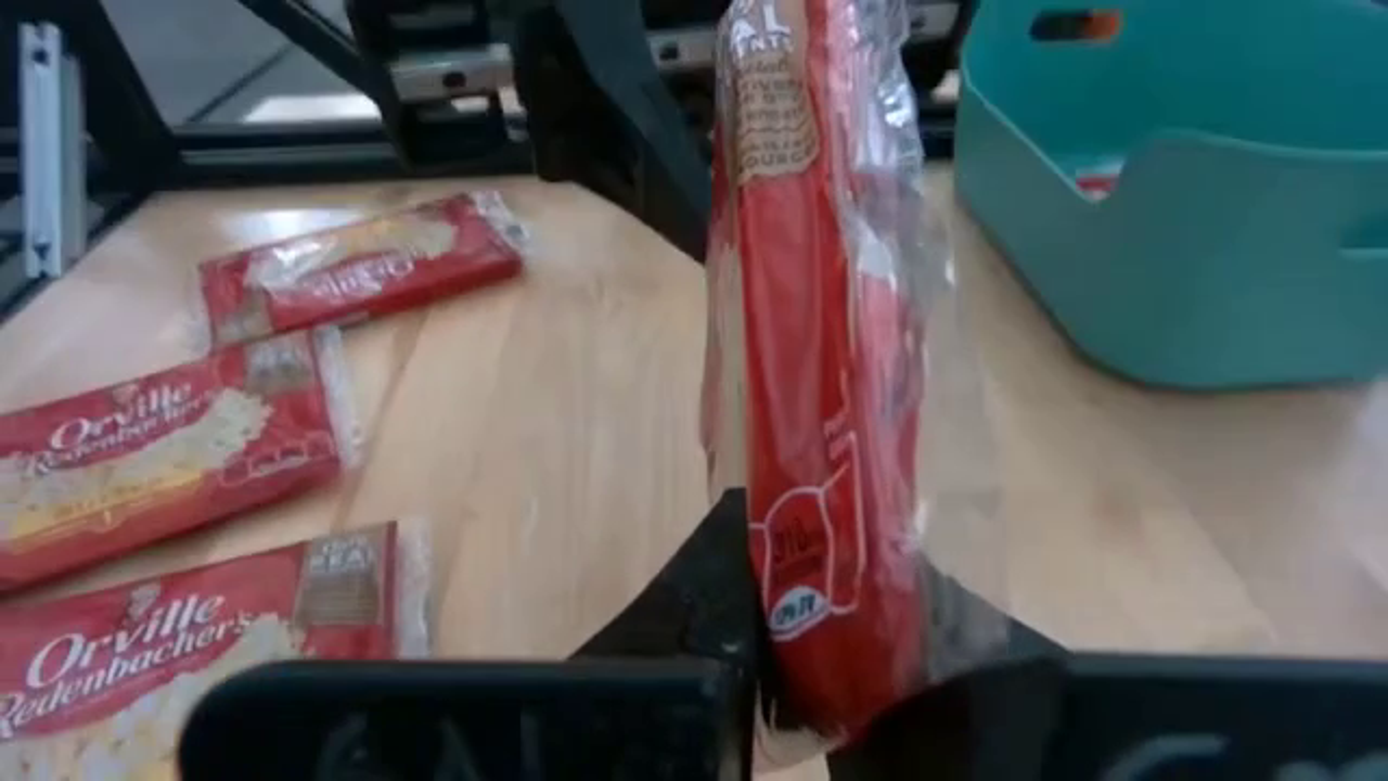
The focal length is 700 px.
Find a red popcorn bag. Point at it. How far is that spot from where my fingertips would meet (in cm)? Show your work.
Where the fingertips would meet: at (765, 513), depth: about 10.9 cm
Red popcorn bag: at (363, 270), depth: about 38.1 cm
Forward = object depth - fingertip depth = 38.1 - 10.9 = 27.2 cm
Right of the fingertips: about -19.3 cm
Down from the fingertips: about -8.6 cm
Total distance = sqrt(forward^2 + right^2 + down^2) = sqrt(27.2^2 + (-19.3)^2 + (-8.6)^2) = 34.4 cm
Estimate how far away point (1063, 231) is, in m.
0.33
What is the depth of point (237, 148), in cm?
50.6
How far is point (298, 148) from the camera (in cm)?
50.2
